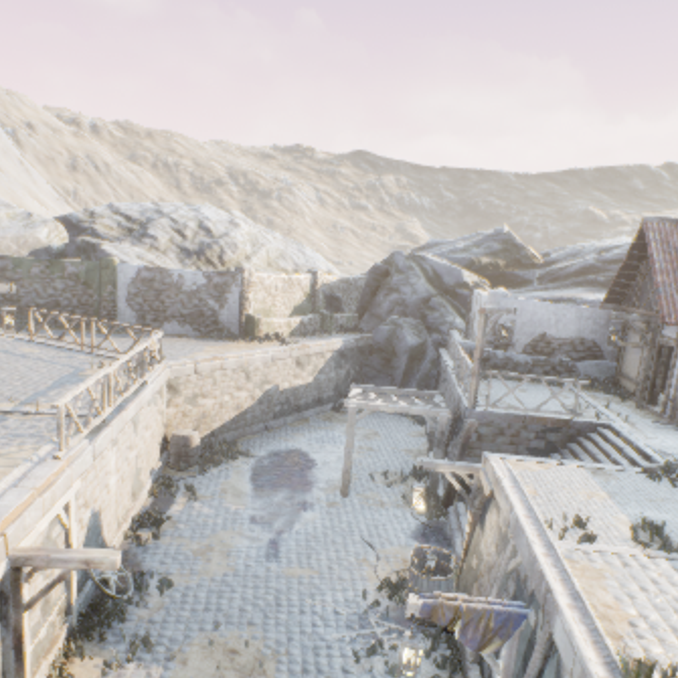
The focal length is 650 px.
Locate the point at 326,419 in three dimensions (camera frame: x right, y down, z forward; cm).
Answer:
(-57, 387, 2968)

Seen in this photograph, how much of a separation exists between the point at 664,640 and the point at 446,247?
3673 centimetres

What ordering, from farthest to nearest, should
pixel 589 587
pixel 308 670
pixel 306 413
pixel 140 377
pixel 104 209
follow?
pixel 104 209 → pixel 306 413 → pixel 140 377 → pixel 308 670 → pixel 589 587

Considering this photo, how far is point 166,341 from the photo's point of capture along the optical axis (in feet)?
91.1

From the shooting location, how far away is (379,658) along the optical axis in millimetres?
11684

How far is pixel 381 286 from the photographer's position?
37.7 metres

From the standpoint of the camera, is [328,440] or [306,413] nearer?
[328,440]

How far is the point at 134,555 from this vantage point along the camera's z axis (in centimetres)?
1505

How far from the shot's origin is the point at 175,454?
2155cm

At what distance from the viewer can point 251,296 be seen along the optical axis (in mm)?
30471

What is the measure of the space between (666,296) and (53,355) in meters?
19.8

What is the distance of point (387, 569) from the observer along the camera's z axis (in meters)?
15.3

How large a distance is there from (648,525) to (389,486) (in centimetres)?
1133

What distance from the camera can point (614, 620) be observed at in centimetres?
762

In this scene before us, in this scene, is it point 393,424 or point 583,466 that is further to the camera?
point 393,424

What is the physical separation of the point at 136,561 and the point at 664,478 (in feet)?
39.6

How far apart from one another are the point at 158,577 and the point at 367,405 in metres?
8.12

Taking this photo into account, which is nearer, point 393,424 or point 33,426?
point 33,426

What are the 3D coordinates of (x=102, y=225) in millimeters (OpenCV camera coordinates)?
(-13363, -6156, 37458)

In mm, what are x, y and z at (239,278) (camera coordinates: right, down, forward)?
(-4538, -2598, 30062)

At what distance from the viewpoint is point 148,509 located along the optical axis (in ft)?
58.7

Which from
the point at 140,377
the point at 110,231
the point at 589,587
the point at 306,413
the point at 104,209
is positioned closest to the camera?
the point at 589,587

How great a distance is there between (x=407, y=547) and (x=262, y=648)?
19.6ft
